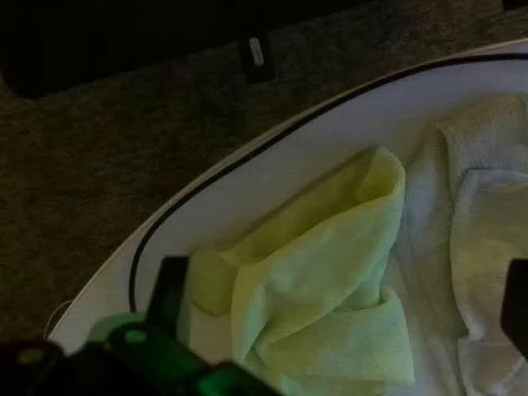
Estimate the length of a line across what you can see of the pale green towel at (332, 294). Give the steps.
Physical size ≈ 21.7 cm
Edges: (279, 208), (391, 388)
Size in the image = √((391 − 279)² + (388 − 208)²) = 212 px
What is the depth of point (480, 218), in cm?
54.1
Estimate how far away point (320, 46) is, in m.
1.278
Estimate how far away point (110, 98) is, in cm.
131.8
